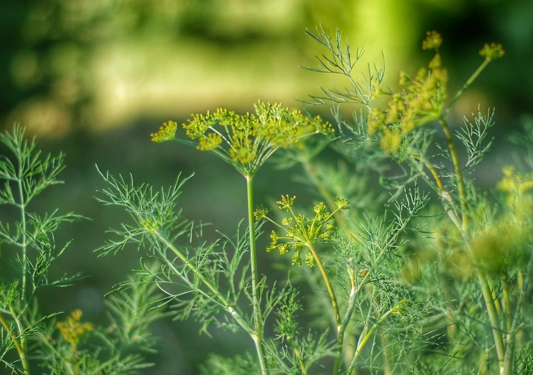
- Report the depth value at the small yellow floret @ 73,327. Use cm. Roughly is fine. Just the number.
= 53
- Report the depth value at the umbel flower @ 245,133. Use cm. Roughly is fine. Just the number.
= 46
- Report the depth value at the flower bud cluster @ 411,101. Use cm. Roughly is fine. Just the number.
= 42
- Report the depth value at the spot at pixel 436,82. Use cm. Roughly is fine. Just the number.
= 41
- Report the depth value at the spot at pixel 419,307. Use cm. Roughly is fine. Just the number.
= 49
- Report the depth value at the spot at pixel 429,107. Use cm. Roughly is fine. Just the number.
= 41
